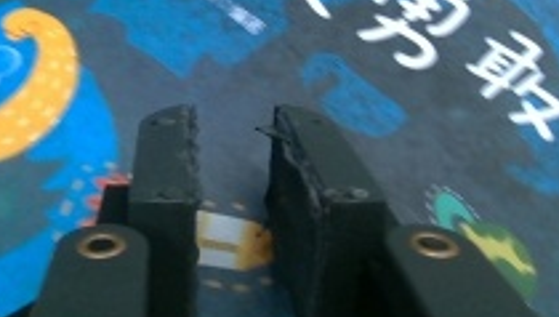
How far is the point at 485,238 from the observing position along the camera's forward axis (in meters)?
0.118

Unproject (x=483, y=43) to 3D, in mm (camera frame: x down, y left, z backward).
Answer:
(-26, -46, -139)

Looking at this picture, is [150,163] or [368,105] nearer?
[150,163]

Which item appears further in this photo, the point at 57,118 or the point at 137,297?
the point at 57,118

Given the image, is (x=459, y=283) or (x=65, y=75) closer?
(x=459, y=283)

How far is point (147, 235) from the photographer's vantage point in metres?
0.072

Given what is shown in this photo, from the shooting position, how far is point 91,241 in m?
0.068

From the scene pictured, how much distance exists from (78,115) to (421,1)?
8.5 centimetres

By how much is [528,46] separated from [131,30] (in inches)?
3.58

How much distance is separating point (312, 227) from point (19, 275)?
6.1 cm

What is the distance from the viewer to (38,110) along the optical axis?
0.392 feet

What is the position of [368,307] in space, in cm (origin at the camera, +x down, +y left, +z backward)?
(1.9, -1.1, -7.7)

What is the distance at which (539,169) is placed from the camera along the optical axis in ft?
0.414

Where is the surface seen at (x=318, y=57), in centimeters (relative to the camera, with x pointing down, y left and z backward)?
(-2.3, -0.8, -13.3)

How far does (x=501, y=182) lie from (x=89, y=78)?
8.9cm

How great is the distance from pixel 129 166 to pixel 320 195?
0.055 m

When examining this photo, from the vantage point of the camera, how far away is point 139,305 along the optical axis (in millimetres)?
59

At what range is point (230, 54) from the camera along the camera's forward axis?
0.131 m

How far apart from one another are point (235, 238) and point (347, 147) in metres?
0.037

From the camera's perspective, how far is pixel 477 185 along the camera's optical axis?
12.3cm

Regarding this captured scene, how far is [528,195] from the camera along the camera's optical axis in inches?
4.84

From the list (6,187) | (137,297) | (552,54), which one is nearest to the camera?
(137,297)

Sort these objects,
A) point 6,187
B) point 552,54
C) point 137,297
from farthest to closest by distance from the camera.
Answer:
1. point 552,54
2. point 6,187
3. point 137,297
